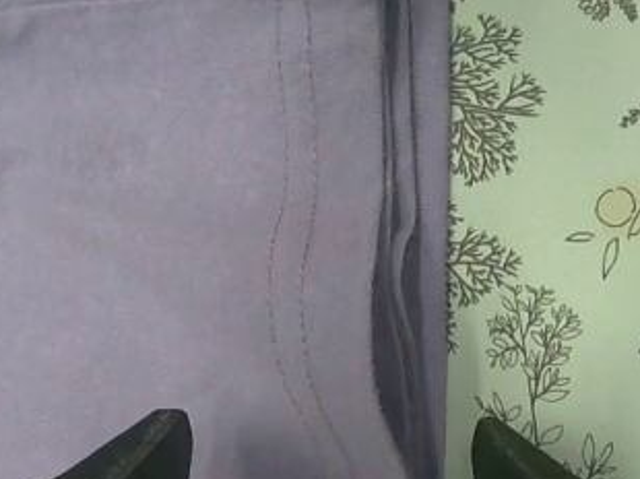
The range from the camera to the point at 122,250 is 0.18 meters.
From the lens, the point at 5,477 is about 0.19 meters away.
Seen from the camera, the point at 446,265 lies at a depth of 0.16 meters.
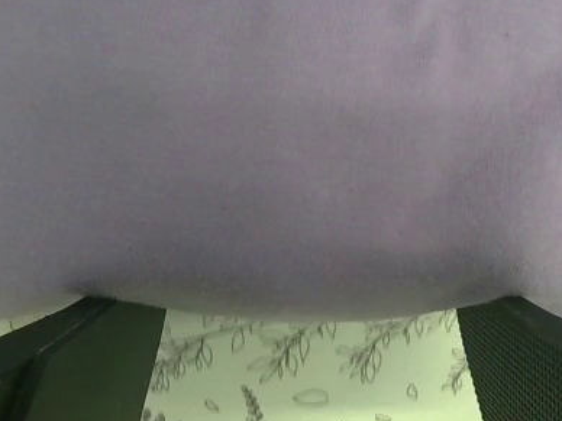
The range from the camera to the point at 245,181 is 0.13 meters.
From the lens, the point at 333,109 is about 0.13 meters away.
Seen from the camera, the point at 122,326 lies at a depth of 0.12 meters.
